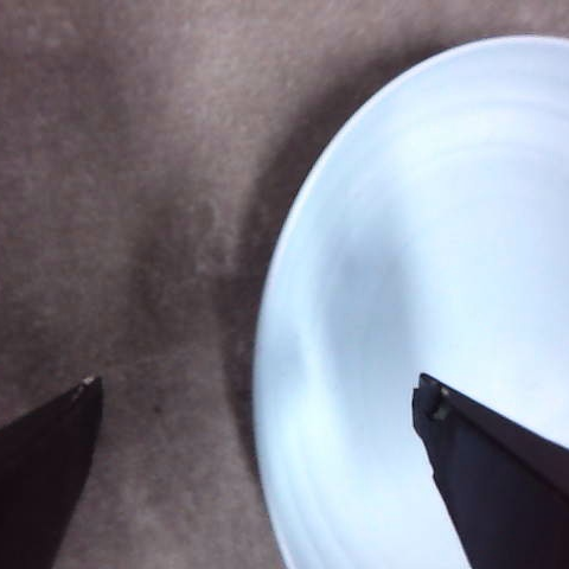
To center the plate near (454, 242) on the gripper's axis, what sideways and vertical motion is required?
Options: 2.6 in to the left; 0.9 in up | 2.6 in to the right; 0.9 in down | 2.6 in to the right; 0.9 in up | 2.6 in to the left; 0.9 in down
2.6 in to the right; 0.9 in up
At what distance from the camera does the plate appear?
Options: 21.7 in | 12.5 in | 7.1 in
7.1 in
